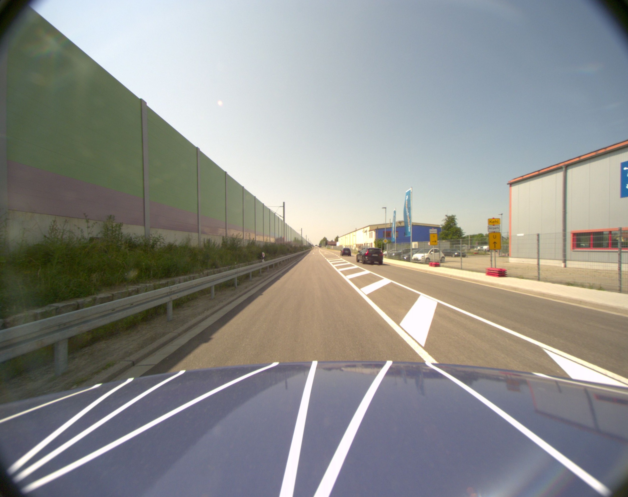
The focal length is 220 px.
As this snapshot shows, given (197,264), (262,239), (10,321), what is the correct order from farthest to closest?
(262,239) → (197,264) → (10,321)

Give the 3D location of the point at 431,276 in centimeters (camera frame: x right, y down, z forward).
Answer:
(715, 154, 1360)

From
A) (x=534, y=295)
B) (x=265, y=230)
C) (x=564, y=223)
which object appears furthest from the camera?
(x=265, y=230)

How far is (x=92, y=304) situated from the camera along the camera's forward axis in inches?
180

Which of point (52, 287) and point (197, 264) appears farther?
point (197, 264)

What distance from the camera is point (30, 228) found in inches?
192

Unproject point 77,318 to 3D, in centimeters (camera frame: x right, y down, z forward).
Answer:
(-454, 128, 422)

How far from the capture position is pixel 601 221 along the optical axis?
1386cm

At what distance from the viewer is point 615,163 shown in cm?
1321

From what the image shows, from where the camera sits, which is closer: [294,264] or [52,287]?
[52,287]

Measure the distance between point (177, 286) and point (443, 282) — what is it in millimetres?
11519

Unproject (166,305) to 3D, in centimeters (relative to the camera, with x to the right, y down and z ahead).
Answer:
(-306, 113, 454)

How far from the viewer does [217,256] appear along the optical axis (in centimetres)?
1258

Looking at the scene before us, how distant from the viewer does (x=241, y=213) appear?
18.7 m

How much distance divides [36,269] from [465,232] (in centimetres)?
6555

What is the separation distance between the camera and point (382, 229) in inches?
2348

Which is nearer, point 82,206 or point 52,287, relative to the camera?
point 52,287

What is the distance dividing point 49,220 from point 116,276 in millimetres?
1816

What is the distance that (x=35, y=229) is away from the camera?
493 cm

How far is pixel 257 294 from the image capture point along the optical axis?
8.24m

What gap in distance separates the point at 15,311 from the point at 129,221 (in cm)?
444

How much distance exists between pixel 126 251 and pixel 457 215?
64510 millimetres

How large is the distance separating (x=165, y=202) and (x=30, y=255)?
5162mm
